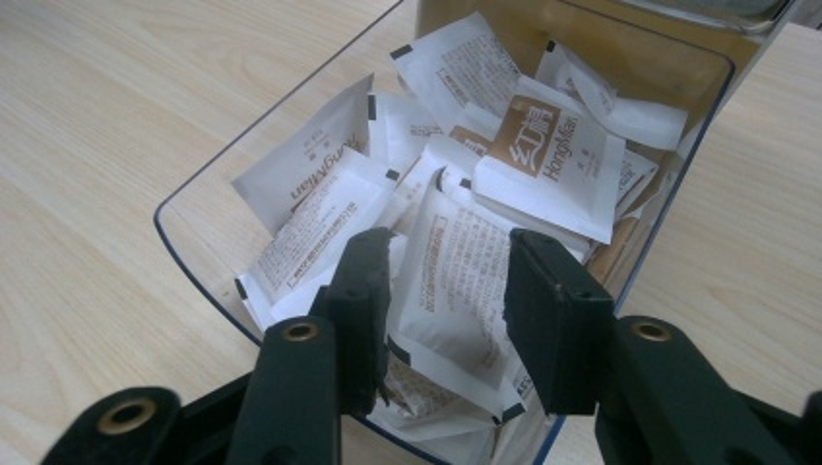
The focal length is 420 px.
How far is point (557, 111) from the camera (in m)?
0.168
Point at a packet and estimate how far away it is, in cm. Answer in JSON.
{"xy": [284, 177], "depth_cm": 15.4}
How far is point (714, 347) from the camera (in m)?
0.173
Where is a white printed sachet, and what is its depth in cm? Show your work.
Pixel: (545, 173)
Endpoints: (497, 135), (618, 179)
Apparent size = √((618 - 497)² + (179 - 135)²) = 129 px
Actual size ≈ 4.8 cm
Distance from the camera = focal length × actual size / apparent size = 420 × 4.8 / 129 = 15.6 cm
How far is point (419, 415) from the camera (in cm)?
10.3
